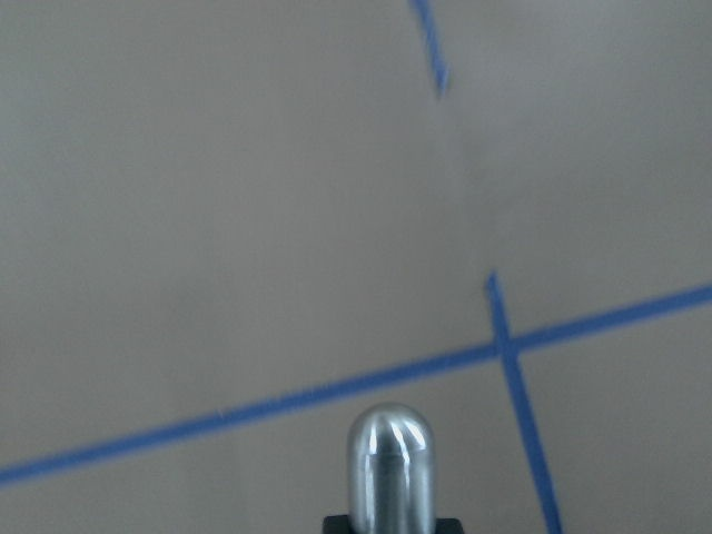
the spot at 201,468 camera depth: 34 centimetres
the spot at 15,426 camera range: 36 centimetres
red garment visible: no
